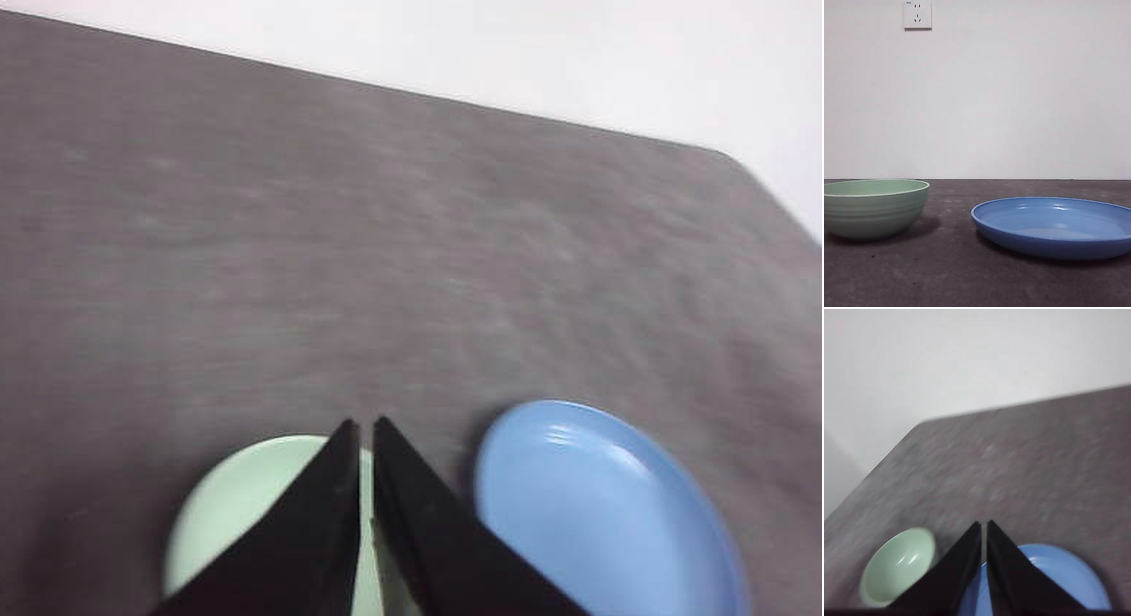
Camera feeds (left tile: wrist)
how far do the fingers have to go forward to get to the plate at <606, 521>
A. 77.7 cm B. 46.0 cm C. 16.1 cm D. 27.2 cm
D
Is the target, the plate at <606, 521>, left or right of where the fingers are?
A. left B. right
B
